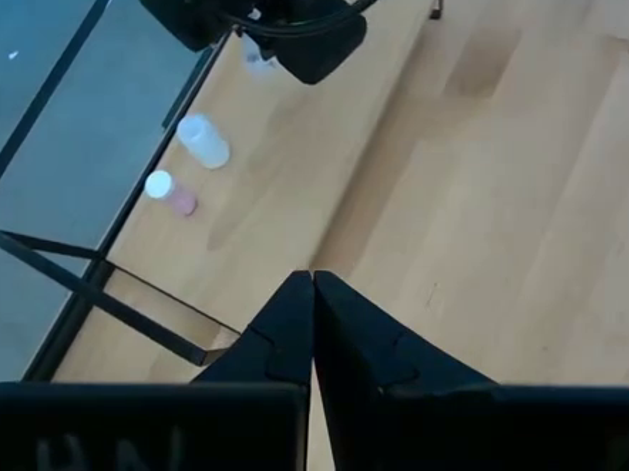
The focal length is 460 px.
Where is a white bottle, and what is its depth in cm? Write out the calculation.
Location: (204, 141)
Endpoints: (189, 154), (217, 129)
Size in the image = √((217 − 189)² + (154 − 129)²) = 38 px
Real size ≈ 3.6 cm
Depth = focal length × real size ÷ size in the image = 460 × 3.6 ÷ 38 = 43.6 cm
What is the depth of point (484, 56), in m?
0.487
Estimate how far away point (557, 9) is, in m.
0.482
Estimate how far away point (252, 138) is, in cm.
48.0
